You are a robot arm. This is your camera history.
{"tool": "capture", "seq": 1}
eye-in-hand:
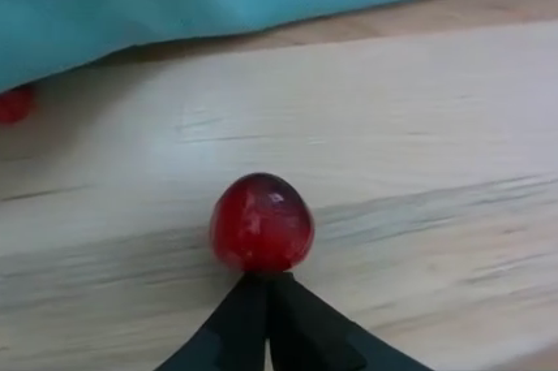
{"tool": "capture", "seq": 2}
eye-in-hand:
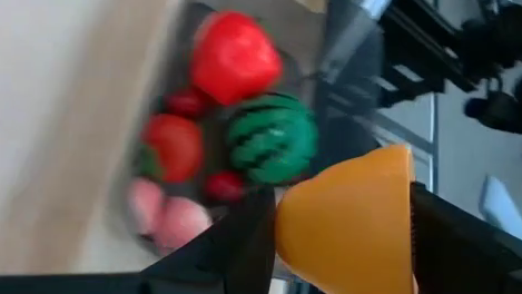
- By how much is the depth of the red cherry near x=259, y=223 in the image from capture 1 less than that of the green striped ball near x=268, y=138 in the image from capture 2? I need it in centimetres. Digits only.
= 12
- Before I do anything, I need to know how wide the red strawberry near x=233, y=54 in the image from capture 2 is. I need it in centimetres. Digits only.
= 6
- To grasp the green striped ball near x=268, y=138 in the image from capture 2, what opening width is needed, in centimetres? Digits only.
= 6
